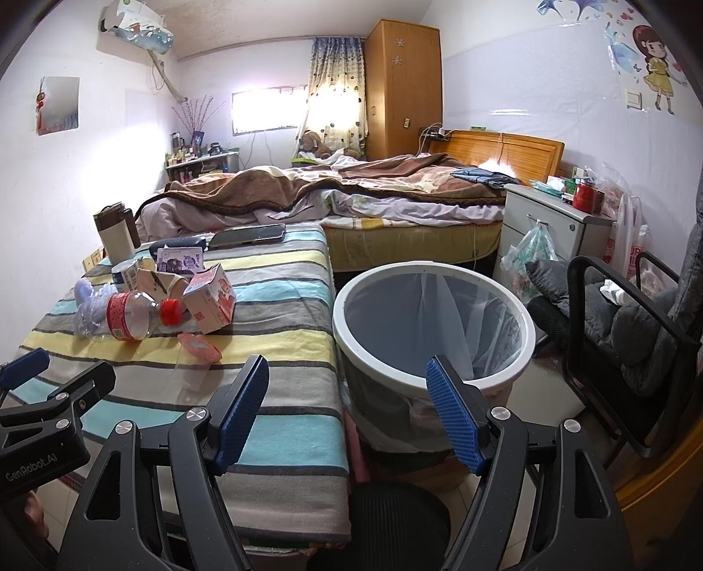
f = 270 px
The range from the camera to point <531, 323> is 26.0 centimetres.
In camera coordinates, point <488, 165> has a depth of 139.1 centimetres.
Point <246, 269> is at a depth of 40.2 centimetres.
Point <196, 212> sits 87.9 centimetres from the camera.
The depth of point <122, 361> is 22.5 centimetres.
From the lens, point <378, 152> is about 230.6 centimetres away.
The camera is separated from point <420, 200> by 102.7 centimetres.
